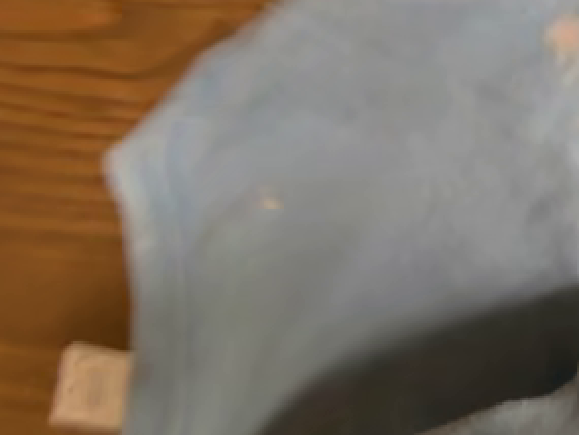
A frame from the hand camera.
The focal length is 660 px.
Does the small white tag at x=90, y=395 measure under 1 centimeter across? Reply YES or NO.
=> NO
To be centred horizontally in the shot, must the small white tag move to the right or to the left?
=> right
